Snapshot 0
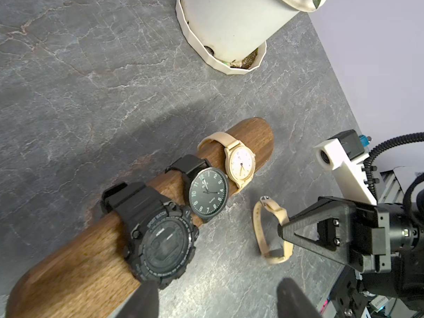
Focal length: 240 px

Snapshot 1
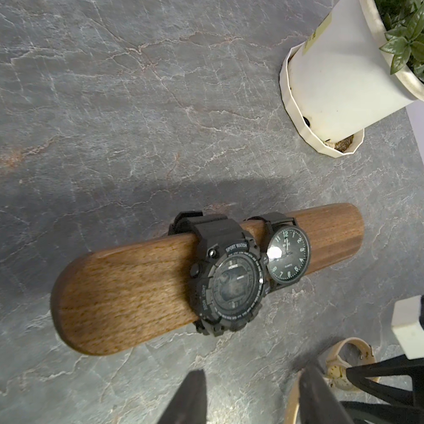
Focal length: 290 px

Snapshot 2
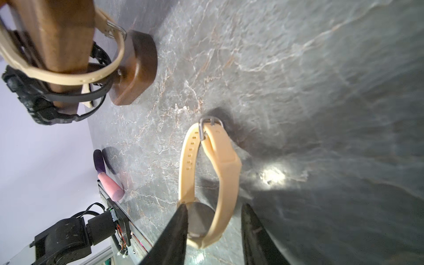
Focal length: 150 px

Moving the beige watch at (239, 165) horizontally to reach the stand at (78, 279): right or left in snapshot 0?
left
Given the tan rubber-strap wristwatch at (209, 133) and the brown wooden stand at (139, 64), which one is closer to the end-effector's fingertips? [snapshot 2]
tan rubber-strap wristwatch
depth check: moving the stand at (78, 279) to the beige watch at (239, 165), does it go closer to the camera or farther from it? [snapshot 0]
farther
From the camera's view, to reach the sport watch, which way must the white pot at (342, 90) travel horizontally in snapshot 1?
left
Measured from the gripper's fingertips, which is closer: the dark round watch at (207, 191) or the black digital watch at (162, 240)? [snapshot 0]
black digital watch
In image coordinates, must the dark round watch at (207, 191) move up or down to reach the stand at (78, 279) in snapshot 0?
down
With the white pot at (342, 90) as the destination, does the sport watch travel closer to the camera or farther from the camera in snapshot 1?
farther
